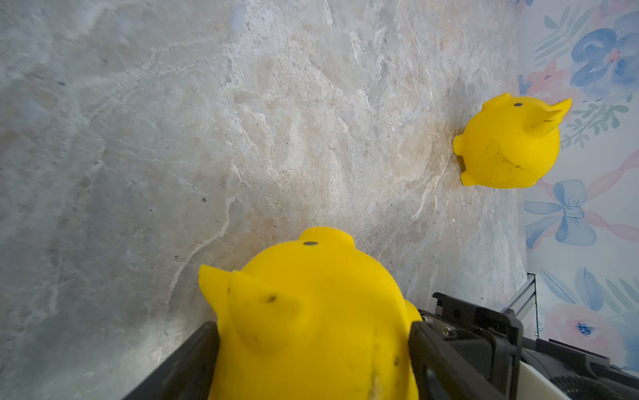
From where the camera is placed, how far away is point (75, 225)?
0.106 metres

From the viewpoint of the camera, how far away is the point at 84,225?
0.108 meters

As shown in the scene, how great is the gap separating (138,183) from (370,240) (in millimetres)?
188

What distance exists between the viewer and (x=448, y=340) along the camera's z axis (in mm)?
145

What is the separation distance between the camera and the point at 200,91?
0.453ft

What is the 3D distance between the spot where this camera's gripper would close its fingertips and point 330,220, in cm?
10.7

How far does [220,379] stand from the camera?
8.2 cm

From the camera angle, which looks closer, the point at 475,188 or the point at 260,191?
the point at 260,191

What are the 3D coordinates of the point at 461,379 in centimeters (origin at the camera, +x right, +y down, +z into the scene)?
(4.2, 4.6, 6.3)

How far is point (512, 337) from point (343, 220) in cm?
14.0

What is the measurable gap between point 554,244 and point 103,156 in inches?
31.90

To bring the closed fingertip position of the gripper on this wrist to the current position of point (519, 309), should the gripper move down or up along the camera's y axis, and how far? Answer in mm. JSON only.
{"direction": "down", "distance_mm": 164}

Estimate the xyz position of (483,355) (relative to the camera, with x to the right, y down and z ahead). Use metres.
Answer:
(0.106, 0.088, 0.139)

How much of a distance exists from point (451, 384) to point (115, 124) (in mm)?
176

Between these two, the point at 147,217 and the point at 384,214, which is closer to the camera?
the point at 147,217

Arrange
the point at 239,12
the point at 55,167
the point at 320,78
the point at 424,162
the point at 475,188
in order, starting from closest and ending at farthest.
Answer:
the point at 55,167 → the point at 239,12 → the point at 320,78 → the point at 424,162 → the point at 475,188

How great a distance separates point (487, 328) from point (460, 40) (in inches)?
15.44

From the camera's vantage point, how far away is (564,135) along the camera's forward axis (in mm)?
509

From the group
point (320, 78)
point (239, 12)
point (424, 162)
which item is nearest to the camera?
point (239, 12)

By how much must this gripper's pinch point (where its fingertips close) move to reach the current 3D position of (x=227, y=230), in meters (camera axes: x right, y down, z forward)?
(-0.057, -0.034, 0.050)

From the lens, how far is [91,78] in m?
0.110

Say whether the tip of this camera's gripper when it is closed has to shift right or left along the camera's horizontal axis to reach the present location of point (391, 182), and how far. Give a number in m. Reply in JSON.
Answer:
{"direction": "right", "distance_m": 0.084}

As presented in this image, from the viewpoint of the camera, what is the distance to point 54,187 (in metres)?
0.102

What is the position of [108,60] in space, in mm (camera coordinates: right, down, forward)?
(-105, -69, 114)

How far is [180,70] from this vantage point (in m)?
0.132

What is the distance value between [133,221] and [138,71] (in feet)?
0.248

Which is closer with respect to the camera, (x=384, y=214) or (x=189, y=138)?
(x=189, y=138)
